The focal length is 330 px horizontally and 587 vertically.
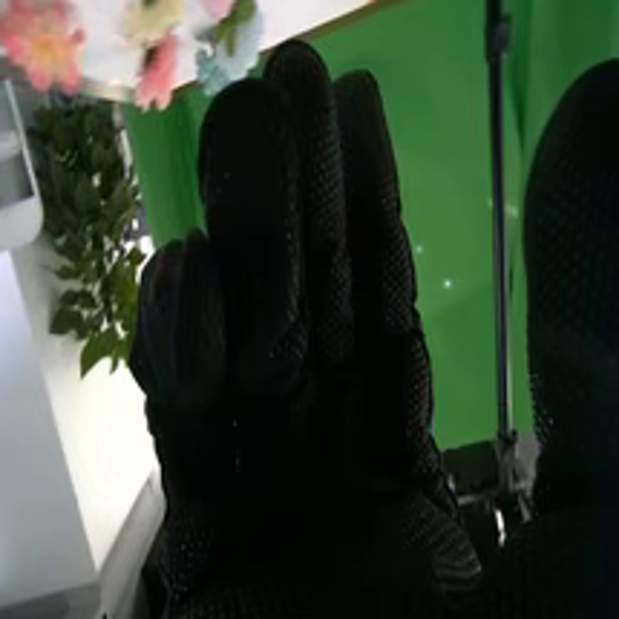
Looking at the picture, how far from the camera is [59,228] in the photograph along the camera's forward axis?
8.202ft

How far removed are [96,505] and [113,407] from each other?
52.9 cm

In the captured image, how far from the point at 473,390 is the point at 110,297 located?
9.036 feet

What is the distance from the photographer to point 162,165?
54.75 inches

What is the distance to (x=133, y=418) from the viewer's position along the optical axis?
338.3cm

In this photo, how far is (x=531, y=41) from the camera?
123.7 cm

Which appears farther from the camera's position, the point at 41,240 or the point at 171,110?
the point at 41,240

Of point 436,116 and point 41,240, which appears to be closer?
point 436,116

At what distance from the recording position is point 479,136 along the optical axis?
130.2cm

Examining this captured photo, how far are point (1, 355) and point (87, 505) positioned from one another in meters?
0.891

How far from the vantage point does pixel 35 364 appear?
7.919ft

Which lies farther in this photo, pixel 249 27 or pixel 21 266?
pixel 21 266

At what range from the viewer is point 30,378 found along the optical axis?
2.425m

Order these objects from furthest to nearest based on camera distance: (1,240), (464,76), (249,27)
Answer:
(1,240) > (464,76) > (249,27)

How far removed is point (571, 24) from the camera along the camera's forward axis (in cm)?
121.2

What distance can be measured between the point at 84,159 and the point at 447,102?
264.3 centimetres

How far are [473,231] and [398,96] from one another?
0.455 meters

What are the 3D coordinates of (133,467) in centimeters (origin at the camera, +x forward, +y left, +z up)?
(329.3, 178.5, -90.5)

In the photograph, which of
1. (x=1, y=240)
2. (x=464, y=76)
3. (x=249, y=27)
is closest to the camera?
(x=249, y=27)

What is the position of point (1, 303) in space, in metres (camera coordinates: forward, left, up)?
(2.330, 2.215, 0.024)

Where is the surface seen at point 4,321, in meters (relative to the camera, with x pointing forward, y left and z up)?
(2.347, 2.212, -0.047)

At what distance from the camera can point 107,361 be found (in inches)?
116.98

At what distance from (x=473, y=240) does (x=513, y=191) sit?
18.7 cm
